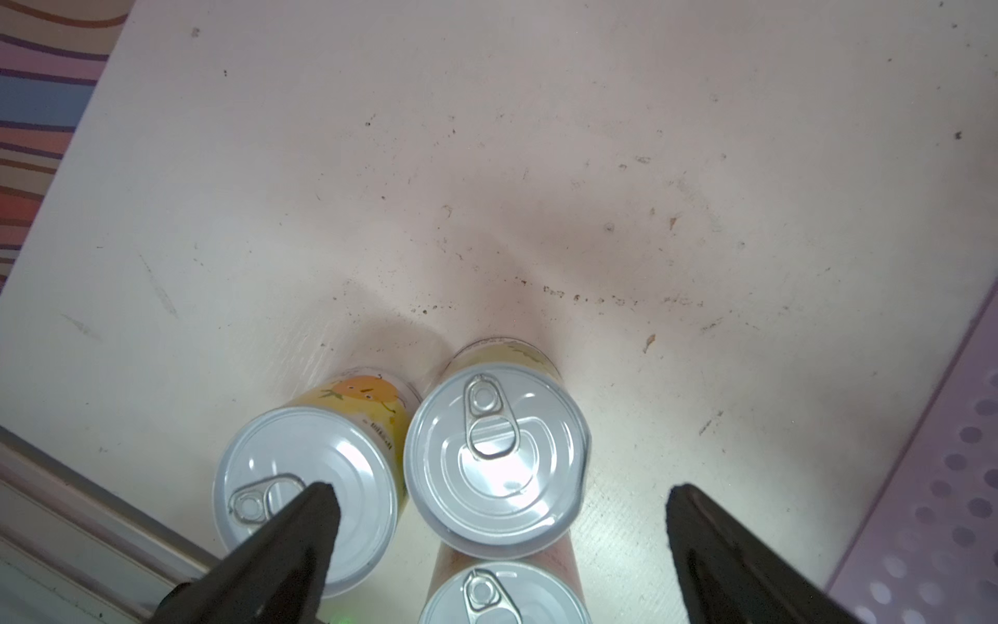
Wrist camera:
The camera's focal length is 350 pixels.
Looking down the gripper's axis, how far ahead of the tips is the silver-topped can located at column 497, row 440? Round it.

Roughly 4 centimeters ahead of the tips.

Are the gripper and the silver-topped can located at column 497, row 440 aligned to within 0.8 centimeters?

nope

